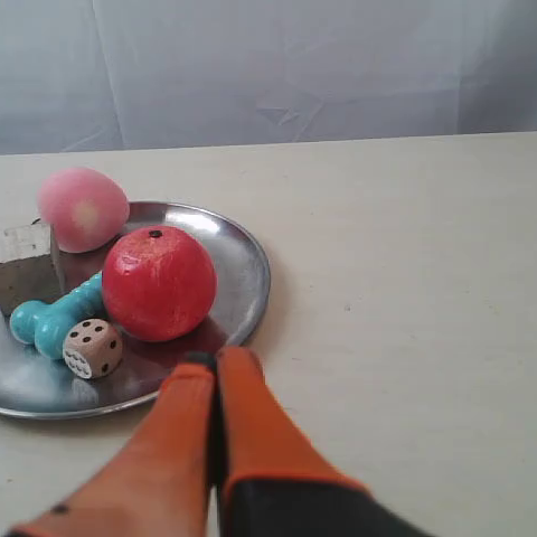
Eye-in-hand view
how far do the fingers have to go forward to get to the apple at pixel (x=159, y=283)
I need it in cm.
22

Where does the apple at pixel (x=159, y=283) sit laterally compared with the fingertips in cm?
4 to the left

